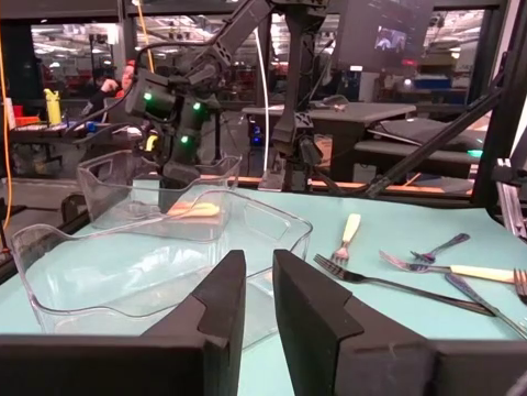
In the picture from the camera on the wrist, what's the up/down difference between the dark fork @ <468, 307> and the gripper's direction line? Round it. The vertical component of the dark fork @ <468, 307>'s offset from the gripper axis, in the wrist image, is 19 cm down.
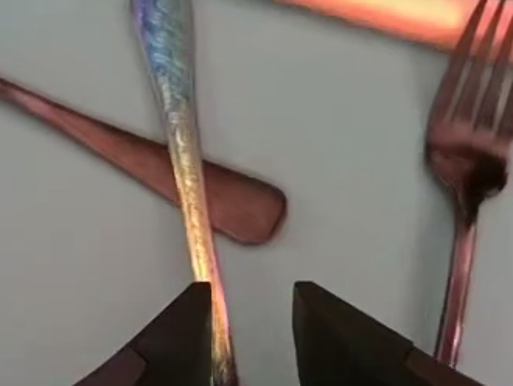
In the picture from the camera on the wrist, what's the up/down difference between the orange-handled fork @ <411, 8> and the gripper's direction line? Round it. The vertical component of the orange-handled fork @ <411, 8>'s offset from the gripper axis, in the wrist image, is 6 cm up.
